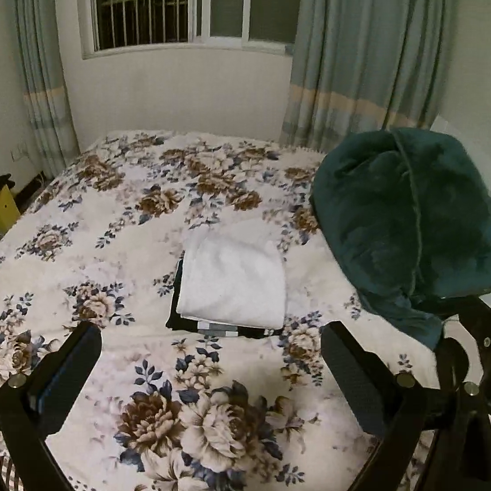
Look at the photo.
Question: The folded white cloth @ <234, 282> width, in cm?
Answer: It measures about 24.9 centimeters.

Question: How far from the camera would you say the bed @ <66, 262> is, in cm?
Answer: I'd estimate 81.1 centimeters.

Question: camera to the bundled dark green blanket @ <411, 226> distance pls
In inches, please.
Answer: 28.4 inches.

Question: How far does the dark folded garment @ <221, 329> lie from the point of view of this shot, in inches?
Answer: Somewhere near 26.0 inches.

